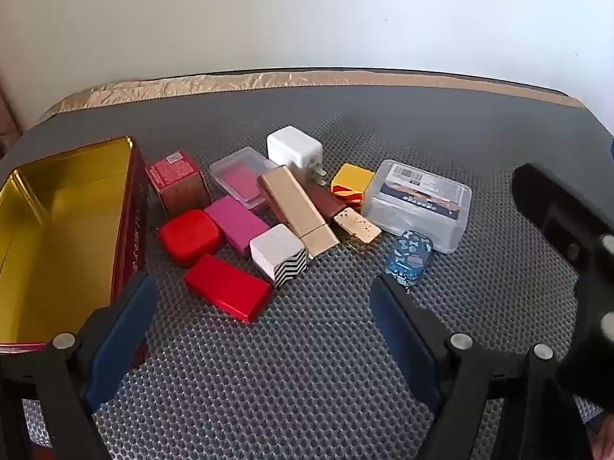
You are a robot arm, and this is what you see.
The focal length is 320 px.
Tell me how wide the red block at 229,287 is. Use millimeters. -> 31
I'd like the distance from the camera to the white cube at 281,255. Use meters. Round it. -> 0.21
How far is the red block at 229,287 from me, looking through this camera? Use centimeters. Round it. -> 21
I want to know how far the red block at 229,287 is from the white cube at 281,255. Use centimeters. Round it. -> 4
